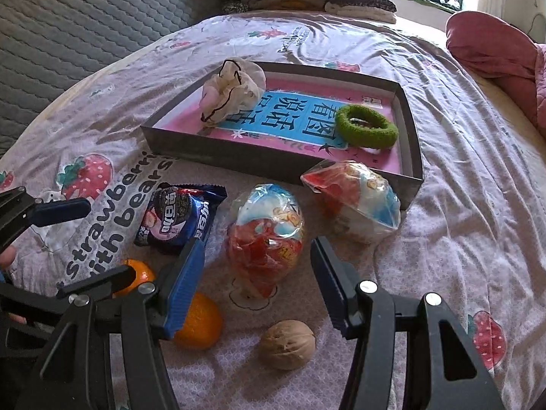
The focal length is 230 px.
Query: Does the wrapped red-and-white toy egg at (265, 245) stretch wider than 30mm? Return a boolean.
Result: True
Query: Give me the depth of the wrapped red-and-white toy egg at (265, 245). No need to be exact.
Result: 12cm.
